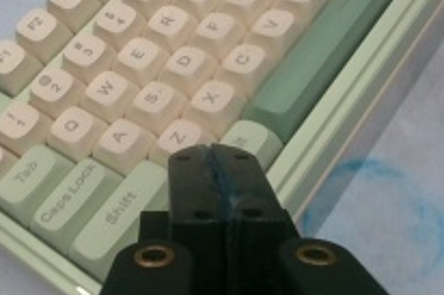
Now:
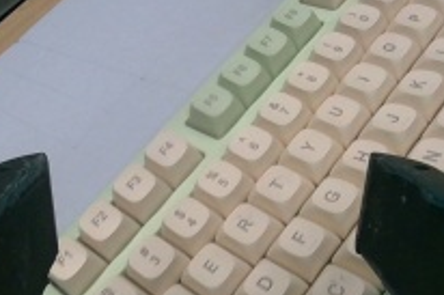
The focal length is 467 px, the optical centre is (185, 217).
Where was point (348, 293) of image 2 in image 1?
[251, 60]
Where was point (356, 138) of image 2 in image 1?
out of view
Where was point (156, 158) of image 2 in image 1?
out of view
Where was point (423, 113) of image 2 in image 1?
out of view
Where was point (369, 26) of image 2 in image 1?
out of view
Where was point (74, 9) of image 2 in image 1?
out of view
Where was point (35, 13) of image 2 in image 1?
out of view
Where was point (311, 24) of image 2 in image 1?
out of view
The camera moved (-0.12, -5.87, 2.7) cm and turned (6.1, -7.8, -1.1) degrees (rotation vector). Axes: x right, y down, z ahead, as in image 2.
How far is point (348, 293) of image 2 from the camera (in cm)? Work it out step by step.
In image 1: (251, 60)
Lens distortion: small
Without the rotation = (251, 60) rotated by (-6.1, 7.8, 1.1) degrees = (317, 112)
Parallax in y = 112 - 293 = -181 px
Pixels from centre = 112 - 217 = -105 px
Depth = (focal length * move down - pixels from centre * move ahead) / parallax = (467 * (-5.87) - (-105) * 2.7) / (-181) = (-2741.29 - (-283.5)) / (-181) = -2457.79 / (-181) = 13.6 cm
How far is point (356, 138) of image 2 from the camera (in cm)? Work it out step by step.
In image 1: out of view, so can't triangulate
Depth ~ 17.0 cm
